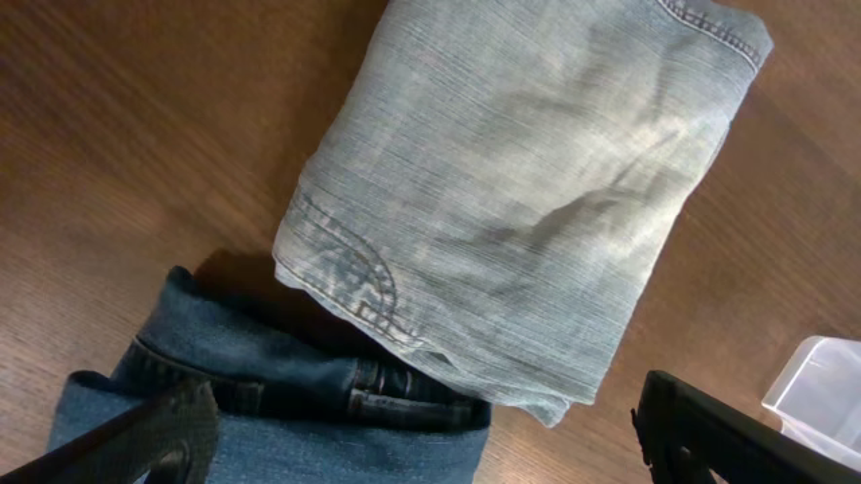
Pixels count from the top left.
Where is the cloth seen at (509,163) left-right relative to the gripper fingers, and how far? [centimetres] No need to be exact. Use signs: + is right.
4

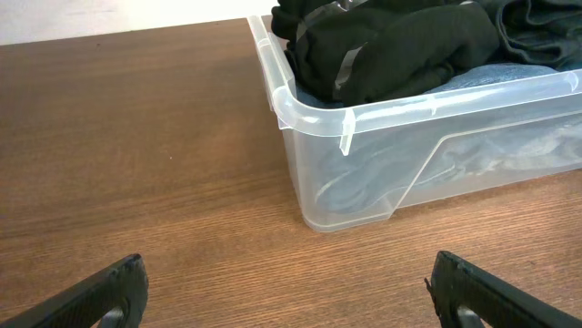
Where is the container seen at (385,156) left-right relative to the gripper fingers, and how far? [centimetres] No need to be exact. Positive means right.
6

